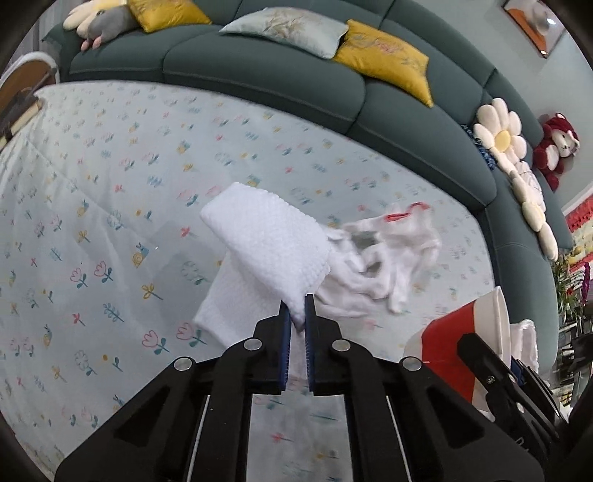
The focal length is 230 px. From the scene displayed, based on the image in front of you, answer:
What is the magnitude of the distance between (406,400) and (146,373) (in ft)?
0.565

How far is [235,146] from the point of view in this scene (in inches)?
9.82

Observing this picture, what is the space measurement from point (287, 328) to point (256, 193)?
0.083m

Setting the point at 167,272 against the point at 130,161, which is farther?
the point at 130,161

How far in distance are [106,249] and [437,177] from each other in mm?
907

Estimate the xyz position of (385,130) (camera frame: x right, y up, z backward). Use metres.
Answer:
(0.273, 0.345, -0.616)

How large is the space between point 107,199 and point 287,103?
1.934 feet

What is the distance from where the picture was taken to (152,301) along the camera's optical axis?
150 mm

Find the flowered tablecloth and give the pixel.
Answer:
[93,208]

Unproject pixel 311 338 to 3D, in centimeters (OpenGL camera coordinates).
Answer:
(0.6, -3.8, -8.3)

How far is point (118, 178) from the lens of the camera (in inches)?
7.18

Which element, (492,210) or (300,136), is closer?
(300,136)

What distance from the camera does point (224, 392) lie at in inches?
2.04

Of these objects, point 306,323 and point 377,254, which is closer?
point 306,323

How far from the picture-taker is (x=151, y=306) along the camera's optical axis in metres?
0.148

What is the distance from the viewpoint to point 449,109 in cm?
85.6

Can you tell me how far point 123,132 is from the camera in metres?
0.209

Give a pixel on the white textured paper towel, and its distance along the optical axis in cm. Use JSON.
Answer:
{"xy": [271, 245], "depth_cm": 12.1}

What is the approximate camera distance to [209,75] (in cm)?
53.3
